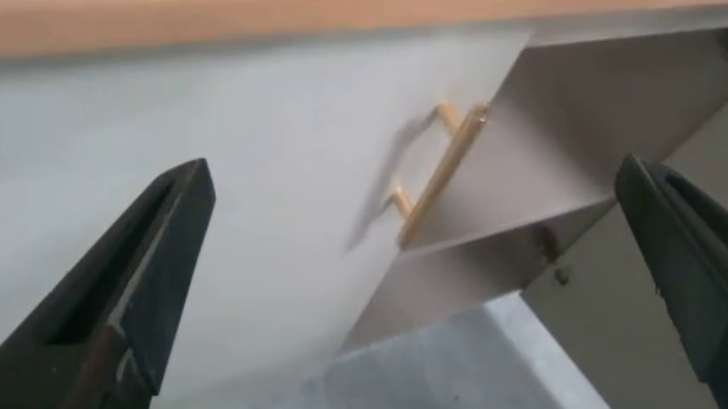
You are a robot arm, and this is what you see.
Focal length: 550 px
- distance from the surface at (235, 14) to the surface at (558, 268) (inches): 32
- true distance the surface at (449, 270) to the surface at (595, 212) (inches): 11
- the surface at (499, 361) / the surface at (395, 302) distance (inches): 11
- the surface at (7, 106) depth estimate (inches): 7
- the surface at (499, 361) camera depth (inches): 40
- camera-to-surface at (595, 212) distance (inches): 31
- depth at the surface at (395, 302) (inches): 35
